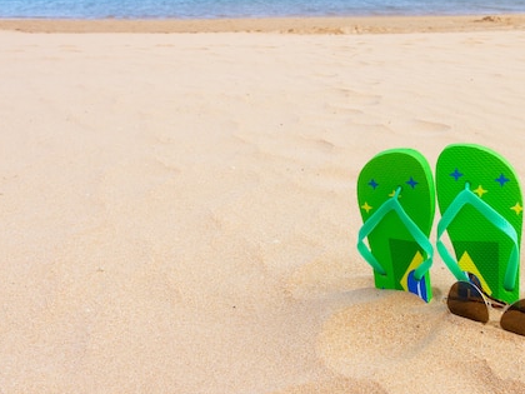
A grasp on the green sandal at column 480, row 218 requires a jaw opening of about 4.3 inches.
Measured from the camera, the sunglasses at column 511, row 314 is 35.8 inches away.
To fit around the green flip flop pair at column 461, row 213, the fingers should spread 8.2 inches.
